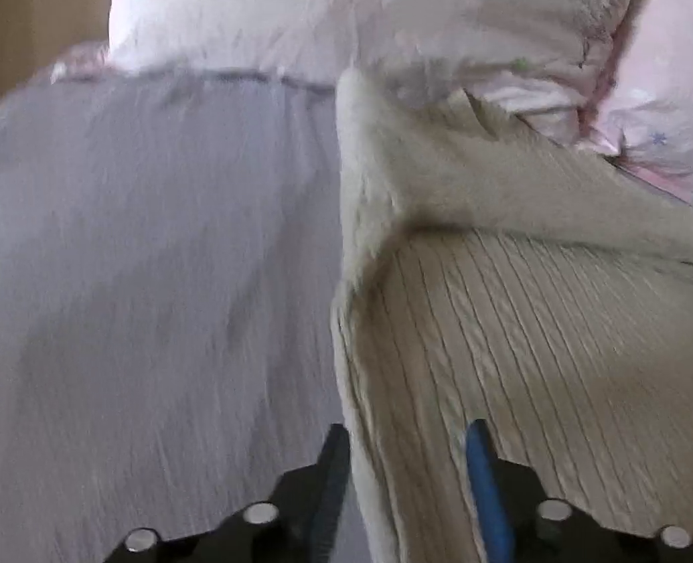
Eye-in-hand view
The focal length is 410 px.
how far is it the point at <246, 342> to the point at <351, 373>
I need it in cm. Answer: 4.9 centimetres
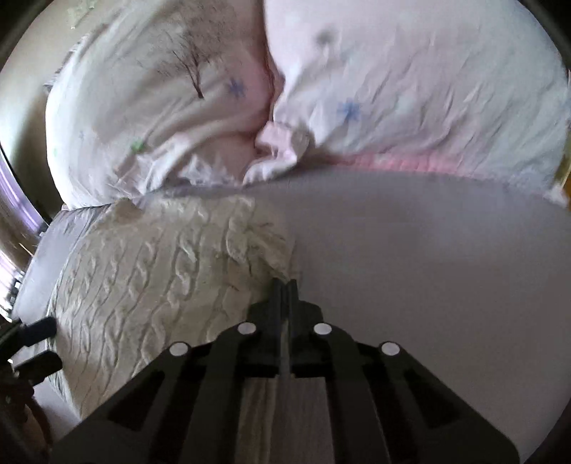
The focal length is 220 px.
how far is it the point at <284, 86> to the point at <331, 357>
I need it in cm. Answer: 23.0 centimetres
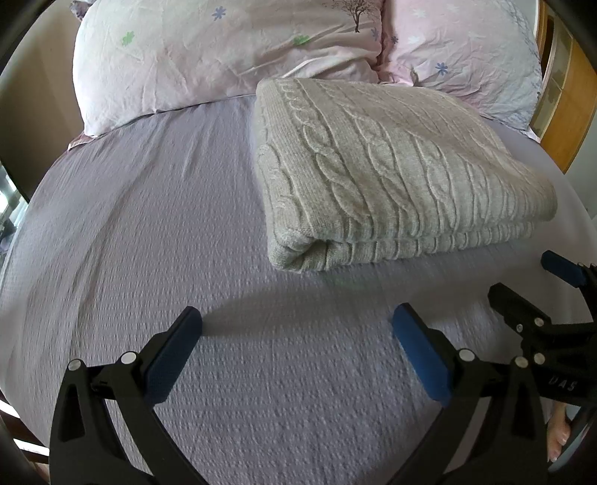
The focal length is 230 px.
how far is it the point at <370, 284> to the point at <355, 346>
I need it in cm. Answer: 3.6 centimetres
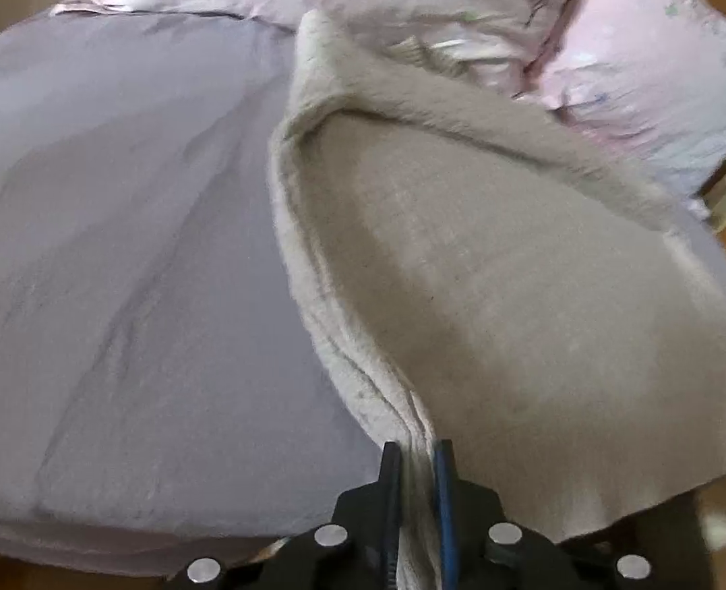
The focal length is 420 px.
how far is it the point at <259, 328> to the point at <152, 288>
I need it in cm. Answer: 4.9 centimetres
